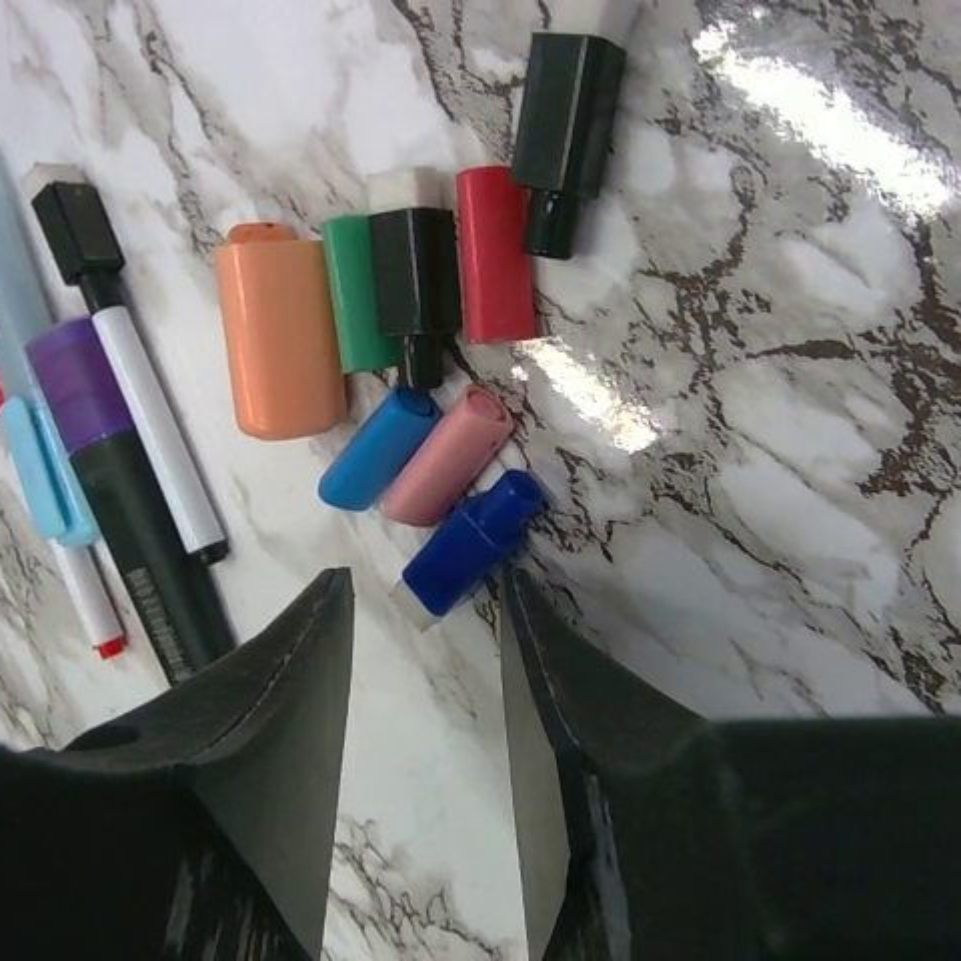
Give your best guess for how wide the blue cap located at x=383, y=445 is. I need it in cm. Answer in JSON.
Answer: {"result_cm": 1.2}
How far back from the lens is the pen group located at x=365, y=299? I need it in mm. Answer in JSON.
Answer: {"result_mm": 155}
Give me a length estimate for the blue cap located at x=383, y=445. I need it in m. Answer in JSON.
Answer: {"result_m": 0.031}
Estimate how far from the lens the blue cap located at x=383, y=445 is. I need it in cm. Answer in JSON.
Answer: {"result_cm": 16.0}
